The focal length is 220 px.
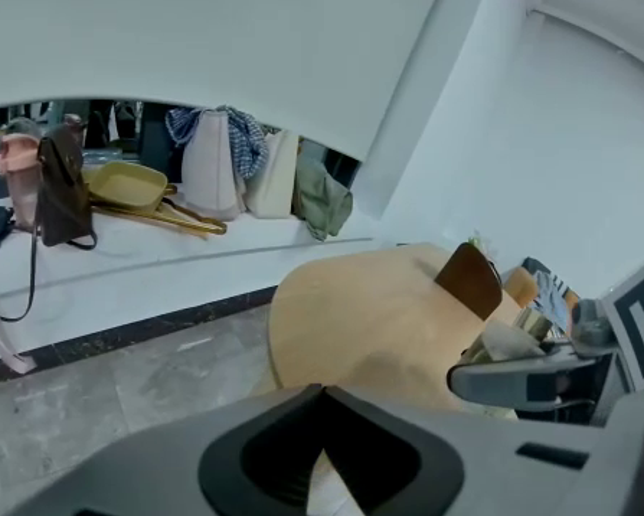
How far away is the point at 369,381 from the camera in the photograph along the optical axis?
0.195 m

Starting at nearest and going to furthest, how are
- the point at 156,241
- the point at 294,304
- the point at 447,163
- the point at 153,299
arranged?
the point at 294,304
the point at 156,241
the point at 153,299
the point at 447,163

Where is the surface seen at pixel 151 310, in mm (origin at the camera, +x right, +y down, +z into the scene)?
(-473, 136, 499)

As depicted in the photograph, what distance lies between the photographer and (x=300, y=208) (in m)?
0.680

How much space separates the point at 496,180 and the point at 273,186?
1.804 m

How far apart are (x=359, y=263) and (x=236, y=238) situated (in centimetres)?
34.6

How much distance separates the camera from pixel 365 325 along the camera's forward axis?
0.268 metres

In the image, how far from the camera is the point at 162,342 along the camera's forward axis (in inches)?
21.63

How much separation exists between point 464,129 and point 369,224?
3.026ft

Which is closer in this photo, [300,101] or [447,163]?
[300,101]

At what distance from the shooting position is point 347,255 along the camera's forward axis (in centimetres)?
42.4

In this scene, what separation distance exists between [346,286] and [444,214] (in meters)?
1.812

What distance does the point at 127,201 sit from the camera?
1.229 ft

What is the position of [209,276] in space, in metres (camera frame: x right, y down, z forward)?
(-0.327, 0.048, 0.588)

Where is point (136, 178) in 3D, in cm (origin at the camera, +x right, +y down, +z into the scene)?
(-43.8, -20.1, 41.4)

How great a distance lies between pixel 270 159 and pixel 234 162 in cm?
10.0

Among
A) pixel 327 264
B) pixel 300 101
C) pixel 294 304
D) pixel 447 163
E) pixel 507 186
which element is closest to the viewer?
pixel 294 304

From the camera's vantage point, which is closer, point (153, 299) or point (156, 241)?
point (156, 241)

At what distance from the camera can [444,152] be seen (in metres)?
1.115

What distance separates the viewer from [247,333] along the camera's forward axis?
71.5 cm

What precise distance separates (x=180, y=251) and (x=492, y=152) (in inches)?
83.09

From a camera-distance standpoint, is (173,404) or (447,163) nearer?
(173,404)

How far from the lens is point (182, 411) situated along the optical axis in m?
0.422
